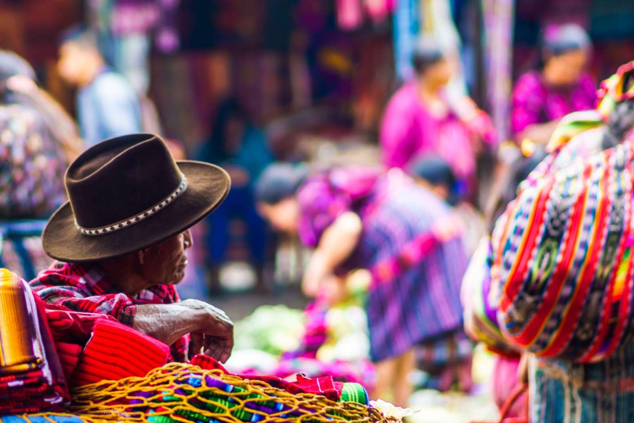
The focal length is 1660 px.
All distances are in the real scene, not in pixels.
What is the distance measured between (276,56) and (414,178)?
9718 mm

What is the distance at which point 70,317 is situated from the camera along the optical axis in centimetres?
329

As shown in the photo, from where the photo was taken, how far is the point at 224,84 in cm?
1964

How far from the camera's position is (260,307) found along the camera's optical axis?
16.2 metres

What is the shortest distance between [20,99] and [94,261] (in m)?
5.71

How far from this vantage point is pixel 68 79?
13.8 m

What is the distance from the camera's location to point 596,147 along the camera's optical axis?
471cm

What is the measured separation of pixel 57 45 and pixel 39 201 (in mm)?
9702

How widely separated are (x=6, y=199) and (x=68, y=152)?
100cm

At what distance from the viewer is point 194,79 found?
19.4m

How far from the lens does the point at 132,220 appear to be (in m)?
3.66

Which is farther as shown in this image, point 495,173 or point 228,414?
point 495,173

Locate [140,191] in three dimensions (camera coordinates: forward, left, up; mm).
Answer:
(3701, 395, 44)

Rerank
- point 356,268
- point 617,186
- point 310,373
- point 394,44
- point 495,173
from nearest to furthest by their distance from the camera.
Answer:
point 617,186 < point 310,373 < point 356,268 < point 495,173 < point 394,44

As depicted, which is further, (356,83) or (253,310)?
(356,83)

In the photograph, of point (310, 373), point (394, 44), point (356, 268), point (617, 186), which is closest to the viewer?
point (617, 186)

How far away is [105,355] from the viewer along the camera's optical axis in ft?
10.7

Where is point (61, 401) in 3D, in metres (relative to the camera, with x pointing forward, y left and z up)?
(3.12, 0.48, -0.36)

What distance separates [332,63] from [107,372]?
56.7ft

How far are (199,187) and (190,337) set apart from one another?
0.40 m

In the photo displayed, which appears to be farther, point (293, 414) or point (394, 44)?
point (394, 44)

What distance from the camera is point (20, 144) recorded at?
8.62 meters

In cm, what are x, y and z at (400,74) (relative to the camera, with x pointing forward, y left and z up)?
(1524, -76, 126)
